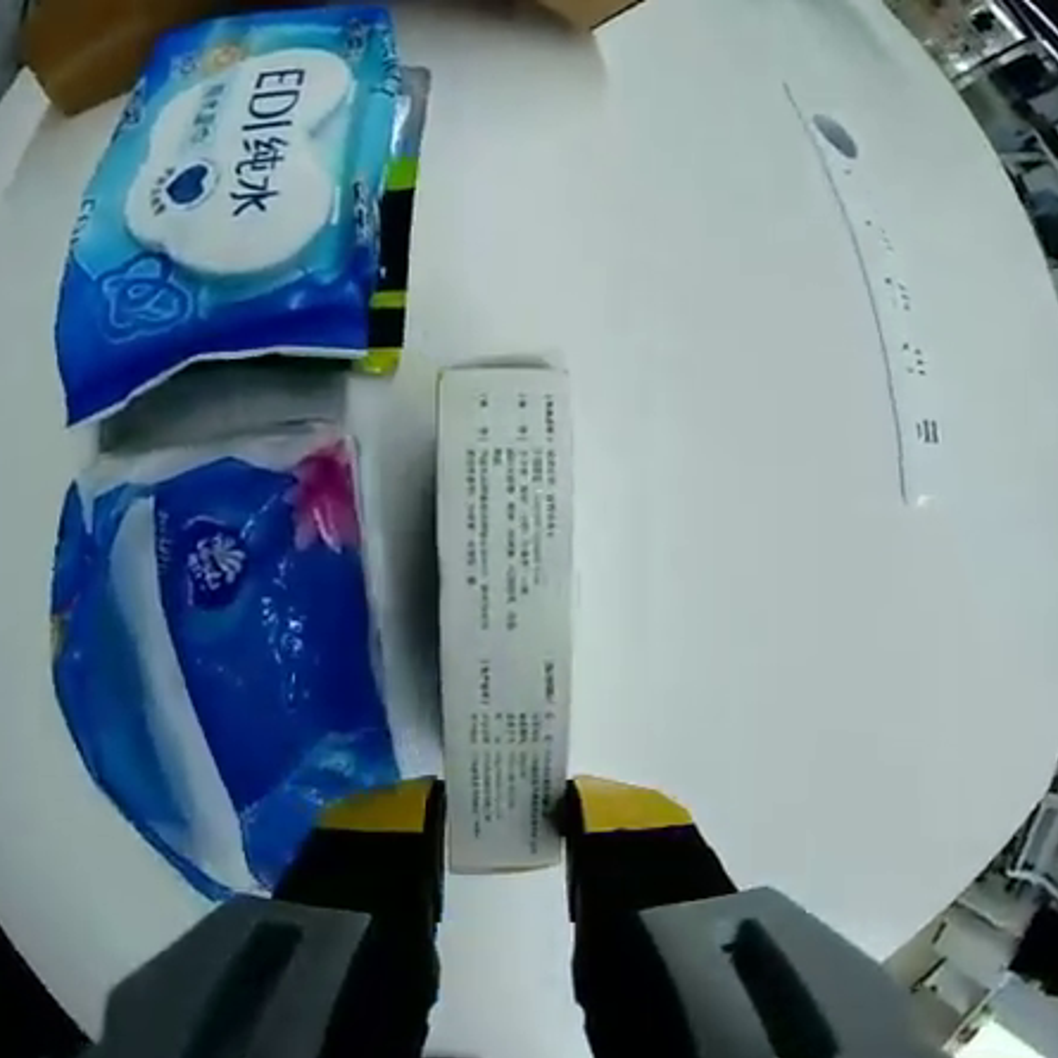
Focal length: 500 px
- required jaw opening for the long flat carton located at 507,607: 26mm
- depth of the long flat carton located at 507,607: 101mm
